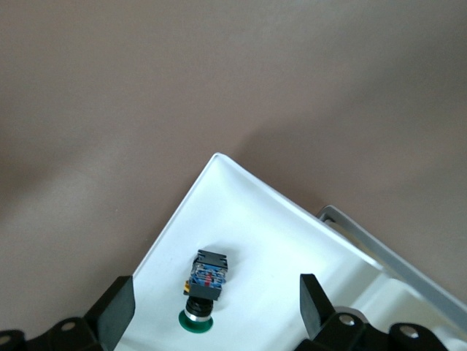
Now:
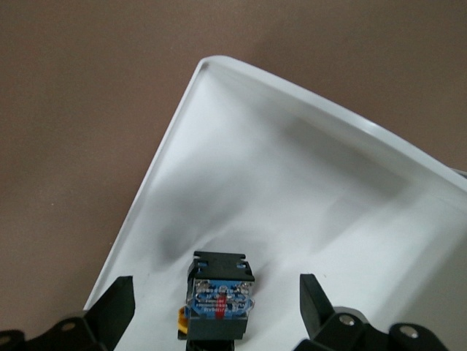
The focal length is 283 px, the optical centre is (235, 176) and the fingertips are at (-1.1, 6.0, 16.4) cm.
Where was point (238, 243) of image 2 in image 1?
[223, 248]
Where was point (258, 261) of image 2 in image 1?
[233, 259]
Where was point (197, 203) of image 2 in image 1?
[204, 226]
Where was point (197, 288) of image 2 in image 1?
[197, 267]
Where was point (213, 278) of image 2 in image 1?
[206, 263]
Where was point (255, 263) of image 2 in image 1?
[231, 260]
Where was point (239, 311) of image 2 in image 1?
[217, 284]
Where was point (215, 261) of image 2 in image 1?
[209, 256]
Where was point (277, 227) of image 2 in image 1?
[246, 242]
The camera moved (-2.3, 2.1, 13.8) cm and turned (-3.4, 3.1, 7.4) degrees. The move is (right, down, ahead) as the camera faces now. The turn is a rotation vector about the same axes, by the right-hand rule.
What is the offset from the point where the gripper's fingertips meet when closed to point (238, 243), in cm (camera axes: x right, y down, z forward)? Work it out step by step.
In image 1: (223, 248)
Lens distortion: small
Without the rotation = (223, 248) rotated by (3.4, -3.1, -7.4) degrees = (216, 232)
Parallax in x = 216 − 238 = -22 px
Pixels from centre = 216 − 235 = -19 px
Depth = (focal length × move right − pixels from centre × move ahead) / parallax = (283 × (-2.3) − (-19) × 13.8) / (-22) = (-650.9 − (-262.2)) / (-22) = -388.7 / (-22) = 17.7 cm
Right of the camera = (x − centre x) × depth / focal length = (238 − 235) × 17.7 / 283 = 0.2 cm
Down from the camera = (y − centre y) × depth / focal length = (243 − 176) × 17.7 / 283 = 4.2 cm
From the fingertips = (right, down, depth) − fingertips = (0.2, 4.2, 17.7) − (-1.1, 6.0, 16.4) = (1.3, -1.8, 1.3) cm
Would closing now pinch that exact spot? no
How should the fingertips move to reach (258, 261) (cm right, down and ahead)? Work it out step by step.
In image 1: (233, 259)
Lens distortion: small
Without the rotation = (233, 259) rotated by (3.4, -3.1, -7.4) degrees = (227, 242)
Parallax in x = 227 − 258 = -31 px
Pixels from centre = 227 − 235 = -8 px
Depth = (focal length × move right − pixels from centre × move ahead) / parallax = (283 × (-2.3) − (-8) × 13.8) / (-31) = (-650.9 − (-110.4)) / (-31) = -540.5 / (-31) = 17.4 cm
Right of the camera = (x − centre x) × depth / focal length = (258 − 235) × 17.4 / 283 = 1.4 cm
Down from the camera = (y − centre y) × depth / focal length = (261 − 176) × 17.4 / 283 = 5.2 cm
From the fingertips = (right, down, depth) − fingertips = (1.4, 5.2, 17.4) − (-1.1, 6.0, 16.4) = (2.5, -0.8, 1.0) cm
Would closing now pinch that exact spot? maybe
